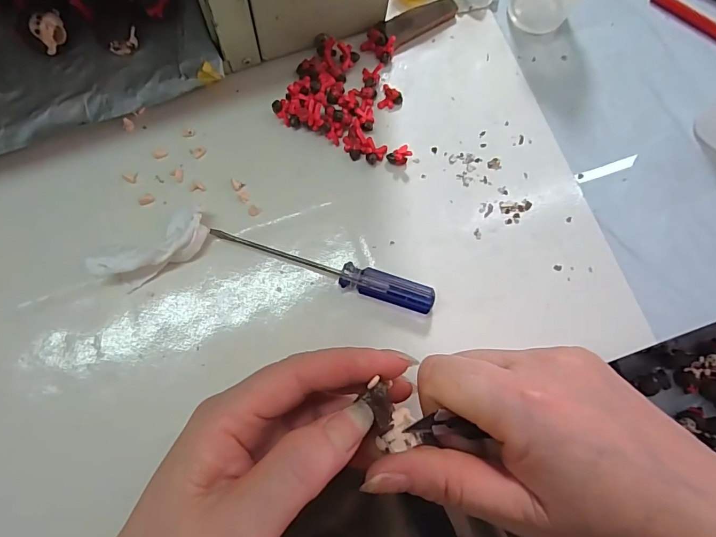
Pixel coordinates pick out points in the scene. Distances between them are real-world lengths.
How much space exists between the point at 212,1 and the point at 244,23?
0.97 inches

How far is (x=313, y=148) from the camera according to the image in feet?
0.831

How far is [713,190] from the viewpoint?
0.263 metres

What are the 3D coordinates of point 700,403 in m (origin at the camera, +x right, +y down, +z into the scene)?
(0.397, 0.158, 0.528)

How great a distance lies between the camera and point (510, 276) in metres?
0.247

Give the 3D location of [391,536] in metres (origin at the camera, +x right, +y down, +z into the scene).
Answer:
(0.022, 0.179, 0.287)

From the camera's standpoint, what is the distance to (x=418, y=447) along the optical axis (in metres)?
0.166

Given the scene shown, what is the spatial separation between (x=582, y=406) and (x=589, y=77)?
0.703 feet

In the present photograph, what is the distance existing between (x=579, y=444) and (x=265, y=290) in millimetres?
161

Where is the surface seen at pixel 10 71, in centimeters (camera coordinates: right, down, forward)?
(-20.5, -11.6, 23.7)

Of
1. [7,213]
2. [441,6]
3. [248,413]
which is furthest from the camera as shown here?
[441,6]

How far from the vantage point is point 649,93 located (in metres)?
0.274

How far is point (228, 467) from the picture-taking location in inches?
6.13

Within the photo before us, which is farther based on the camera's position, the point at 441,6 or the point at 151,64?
the point at 441,6

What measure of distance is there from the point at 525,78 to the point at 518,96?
14 mm

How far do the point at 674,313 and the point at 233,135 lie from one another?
271 millimetres

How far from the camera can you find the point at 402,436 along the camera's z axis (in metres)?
0.168

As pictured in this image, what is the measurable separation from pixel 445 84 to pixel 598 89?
0.094m

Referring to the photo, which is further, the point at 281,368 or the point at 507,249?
the point at 507,249

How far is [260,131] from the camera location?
25.4 centimetres

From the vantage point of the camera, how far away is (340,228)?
0.244 m

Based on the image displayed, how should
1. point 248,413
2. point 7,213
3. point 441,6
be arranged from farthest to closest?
1. point 441,6
2. point 7,213
3. point 248,413

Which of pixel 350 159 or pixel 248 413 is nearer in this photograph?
pixel 248 413
